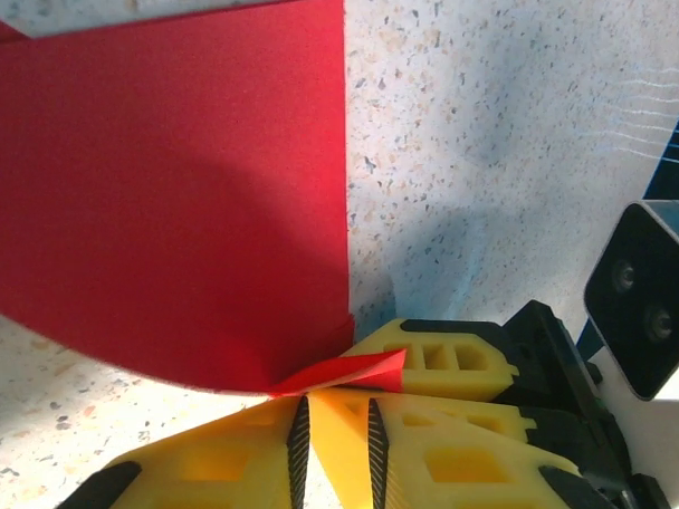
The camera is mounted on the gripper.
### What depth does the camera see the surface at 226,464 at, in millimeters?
71 mm.

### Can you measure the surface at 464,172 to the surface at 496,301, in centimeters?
12.0 cm.

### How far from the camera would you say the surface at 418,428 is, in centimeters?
7.4 cm.

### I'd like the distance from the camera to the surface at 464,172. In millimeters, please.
176 mm.

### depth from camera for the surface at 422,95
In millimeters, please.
138 mm.

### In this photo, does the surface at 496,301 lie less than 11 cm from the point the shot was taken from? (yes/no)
No.

